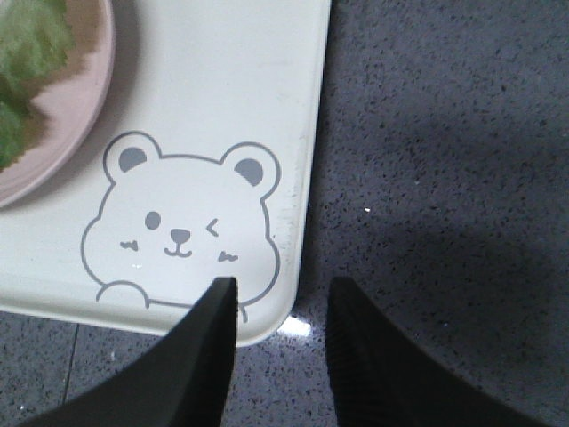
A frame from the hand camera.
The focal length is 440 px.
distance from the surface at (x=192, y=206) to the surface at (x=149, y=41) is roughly 10.4 centimeters
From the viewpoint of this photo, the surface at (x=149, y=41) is 26.6 centimeters away.
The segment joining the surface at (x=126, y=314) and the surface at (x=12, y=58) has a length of 15.4 centimeters.
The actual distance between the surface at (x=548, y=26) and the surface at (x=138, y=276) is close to 26.1 centimeters.
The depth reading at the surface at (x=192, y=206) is 25.1 centimeters.
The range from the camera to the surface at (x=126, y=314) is 24.8 centimeters.
